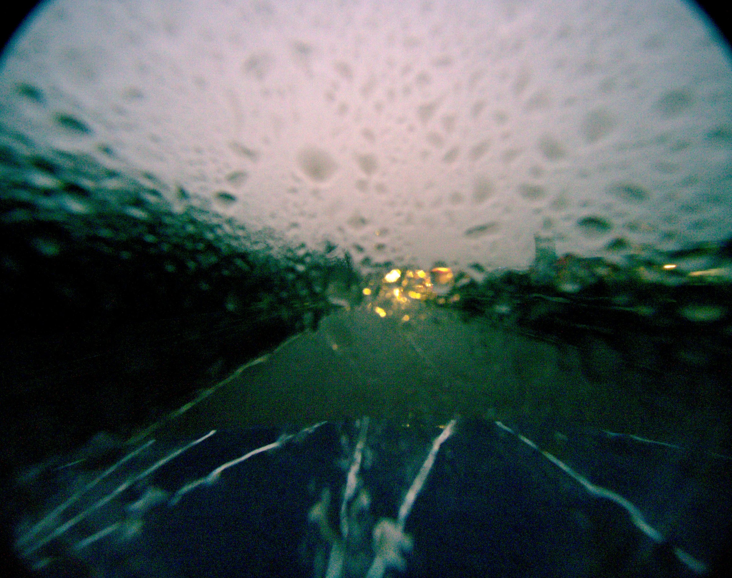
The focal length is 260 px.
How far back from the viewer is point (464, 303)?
16326 millimetres

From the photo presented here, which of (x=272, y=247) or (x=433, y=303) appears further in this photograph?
(x=272, y=247)

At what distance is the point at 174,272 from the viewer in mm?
34597

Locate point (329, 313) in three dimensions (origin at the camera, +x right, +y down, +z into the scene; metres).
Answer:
(-2.63, 1.49, 18.06)

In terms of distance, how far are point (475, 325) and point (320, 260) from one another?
238 ft

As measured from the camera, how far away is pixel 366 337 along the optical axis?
8.97 m

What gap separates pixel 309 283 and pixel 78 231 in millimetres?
40473

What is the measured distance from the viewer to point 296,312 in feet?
38.0

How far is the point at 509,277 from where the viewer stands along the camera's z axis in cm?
4393

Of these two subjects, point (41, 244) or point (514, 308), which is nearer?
point (514, 308)

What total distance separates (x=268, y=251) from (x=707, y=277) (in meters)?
74.4

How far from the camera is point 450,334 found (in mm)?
9306

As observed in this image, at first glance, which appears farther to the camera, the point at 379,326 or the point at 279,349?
the point at 379,326

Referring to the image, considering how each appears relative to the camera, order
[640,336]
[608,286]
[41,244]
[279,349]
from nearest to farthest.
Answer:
[640,336] < [279,349] < [41,244] < [608,286]

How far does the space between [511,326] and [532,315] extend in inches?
36.9

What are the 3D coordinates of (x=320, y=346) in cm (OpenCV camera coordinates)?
(-140, 164, 764)

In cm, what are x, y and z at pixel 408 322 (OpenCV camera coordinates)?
(202, 152, 1259)

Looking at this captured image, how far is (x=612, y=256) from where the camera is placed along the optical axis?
192 feet

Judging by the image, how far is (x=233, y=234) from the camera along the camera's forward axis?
56.8m

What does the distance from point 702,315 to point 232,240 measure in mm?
64399

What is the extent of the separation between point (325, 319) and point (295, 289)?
3766 cm

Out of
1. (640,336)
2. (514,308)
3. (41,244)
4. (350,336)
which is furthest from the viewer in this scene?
(41,244)

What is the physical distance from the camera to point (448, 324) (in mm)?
11711
